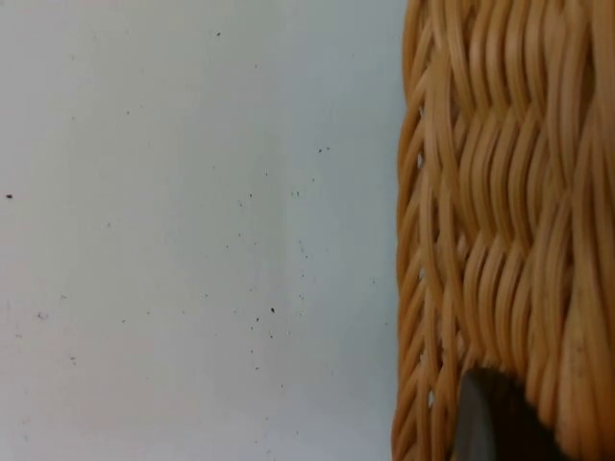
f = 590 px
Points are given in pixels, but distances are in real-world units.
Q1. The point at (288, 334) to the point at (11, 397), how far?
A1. 11.2 cm.

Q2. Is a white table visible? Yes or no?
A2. Yes.

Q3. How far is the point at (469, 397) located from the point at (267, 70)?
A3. 17.3 cm.

